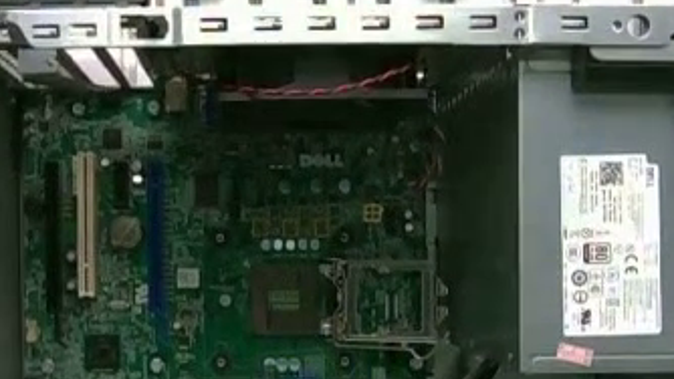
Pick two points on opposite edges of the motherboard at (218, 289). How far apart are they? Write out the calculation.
Actual span: about 24.5 cm
Edge pixels: (25, 289), (440, 289)
Span in pixels = 440 - 25 = 415 px
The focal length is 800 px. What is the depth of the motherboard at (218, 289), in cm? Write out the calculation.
Distance from the camera = focal length * actual span / span in pixels = 800 * 24.5 / 415 = 47.2 cm
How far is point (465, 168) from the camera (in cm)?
42.5
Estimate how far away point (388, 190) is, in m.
0.479
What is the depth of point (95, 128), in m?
0.478
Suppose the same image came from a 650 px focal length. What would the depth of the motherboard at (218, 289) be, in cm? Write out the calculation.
Distance from the camera = focal length * actual span / span in pixels = 650 * 24.5 / 415 = 38.4 cm
